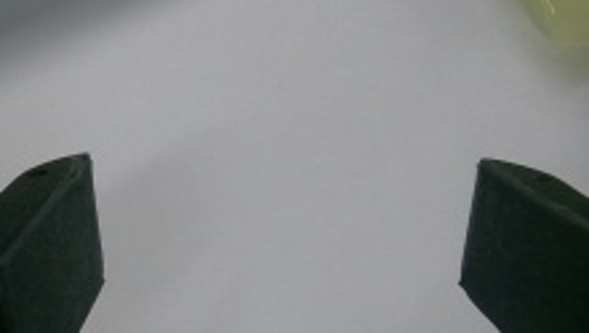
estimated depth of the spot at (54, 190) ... 0.087m
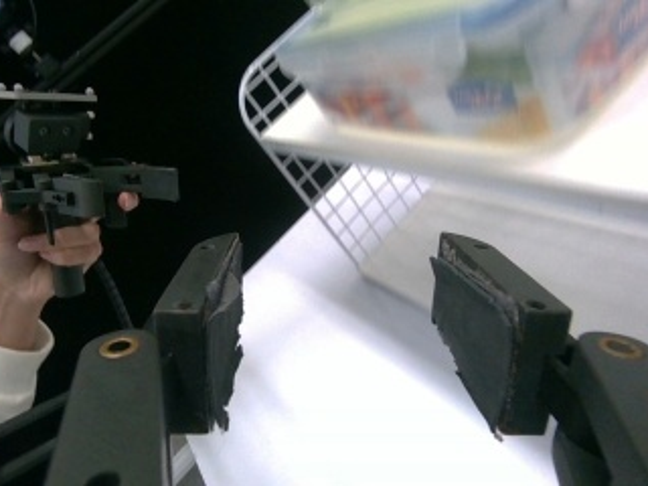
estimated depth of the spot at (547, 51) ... 0.156m
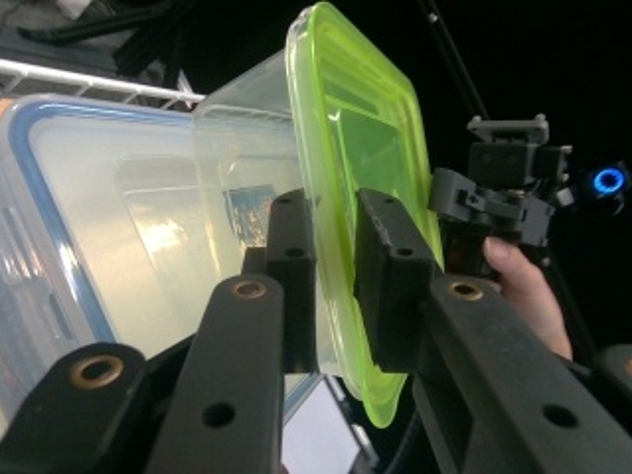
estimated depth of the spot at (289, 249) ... 0.086m
